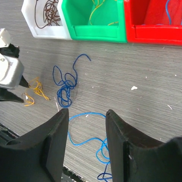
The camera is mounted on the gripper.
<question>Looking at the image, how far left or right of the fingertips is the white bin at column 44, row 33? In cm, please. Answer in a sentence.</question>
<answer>Compared with the fingertips, the white bin at column 44, row 33 sits off to the side by 9.8 cm left.</answer>
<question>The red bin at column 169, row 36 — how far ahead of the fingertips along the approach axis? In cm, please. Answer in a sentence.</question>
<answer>Measured along the approach axis, the fingertips are short of the red bin at column 169, row 36 by 13.0 cm.</answer>
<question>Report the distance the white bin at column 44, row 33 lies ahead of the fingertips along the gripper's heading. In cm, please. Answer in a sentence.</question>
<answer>Along the tool axis, the white bin at column 44, row 33 sits beyond the tool tip by 26.2 cm.</answer>
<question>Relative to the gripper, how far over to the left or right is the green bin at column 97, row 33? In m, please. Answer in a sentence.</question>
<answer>Lining my fingers up with the green bin at column 97, row 33 takes a sideways move of 0.019 m right.</answer>
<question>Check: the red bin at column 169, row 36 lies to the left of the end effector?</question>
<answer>Nope.</answer>
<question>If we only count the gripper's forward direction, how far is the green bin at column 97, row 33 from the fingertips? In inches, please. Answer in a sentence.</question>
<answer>The along-axis distance from the fingertips to the green bin at column 97, row 33 works out to 7.5 in.</answer>
